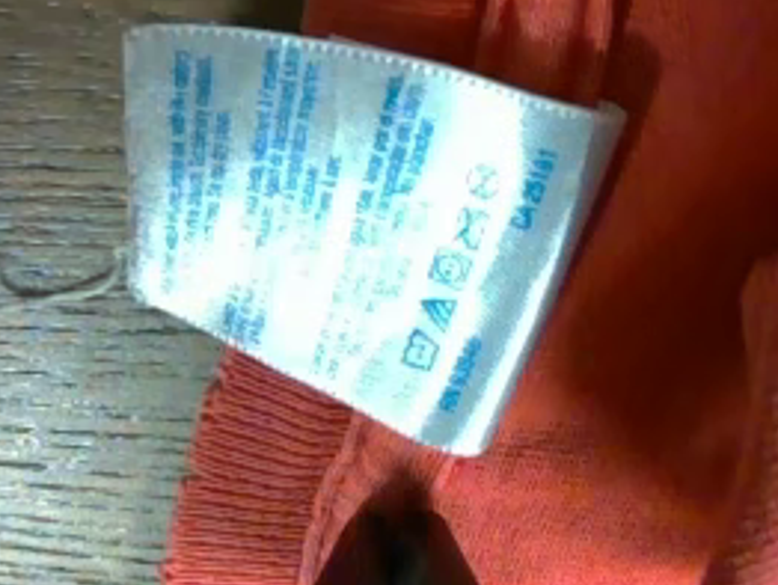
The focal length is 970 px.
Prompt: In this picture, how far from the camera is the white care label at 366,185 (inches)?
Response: 3.1 inches

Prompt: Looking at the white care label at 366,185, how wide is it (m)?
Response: 0.038 metres

